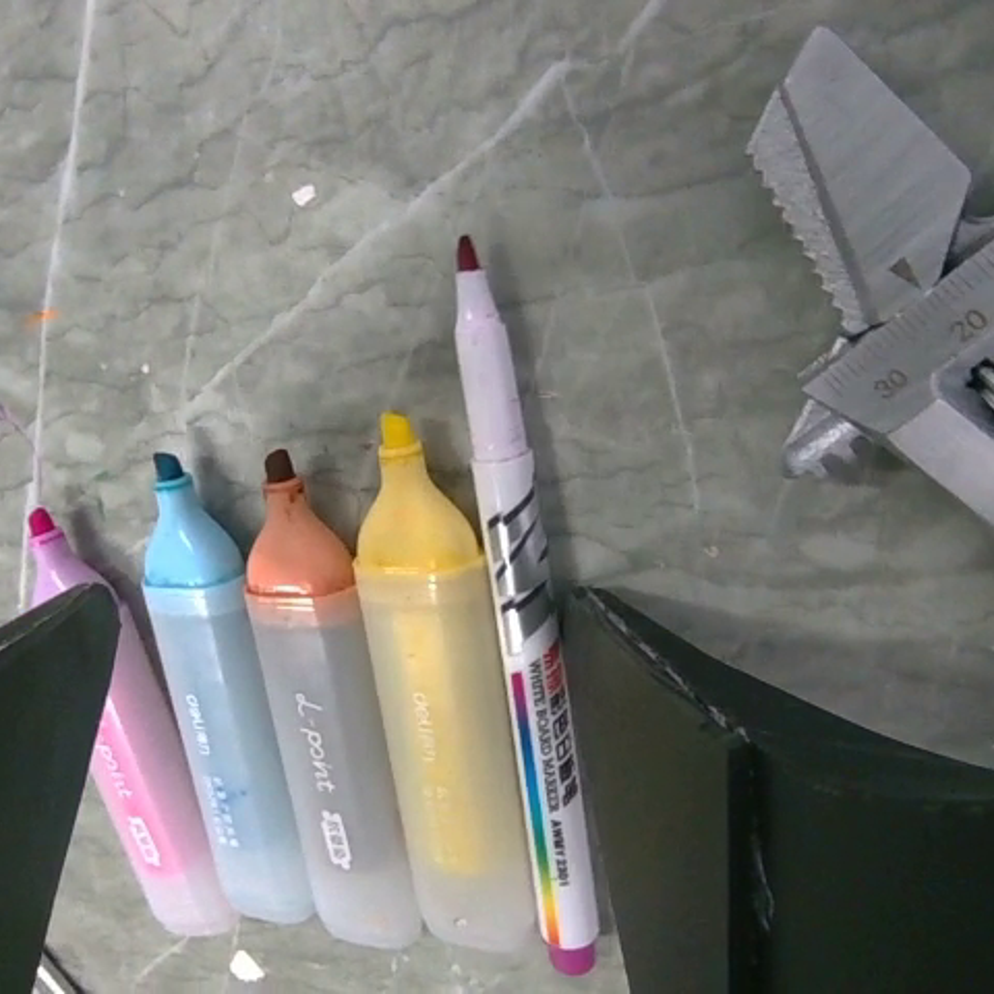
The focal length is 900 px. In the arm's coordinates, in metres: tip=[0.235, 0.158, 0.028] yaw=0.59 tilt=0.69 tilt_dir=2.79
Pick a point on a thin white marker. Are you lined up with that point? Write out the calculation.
Thin white marker: pixel (514, 603)
Going straight down, the gripper lands at: (361, 589)
Error right in the picture ≈ 0.026 m
Error up in the picture ≈ 0.001 m
Picture right, in the arm's axes = (cos(yaw), sin(yaw)) = (cos(0.59), sin(0.59)) = (0.831, 0.556)
Picture up, in the arm's axes = (-sin(yaw), cos(yaw)) = (-0.556, 0.831)
Move = error right * picture right + error up * picture up = 0.026 * (0.831, 0.556) + 0.001 * (-0.556, 0.831) = (0.021, 0.015) m
Goal = tip + move = (0.235, 0.158) + (0.021, 0.015) = (0.256, 0.173) m
Length of the move = sqrt(0.021^2 + 0.015^2) = 0.026 m
Lined up (within 0.02 m)? 0.026 >= 0.02, so no
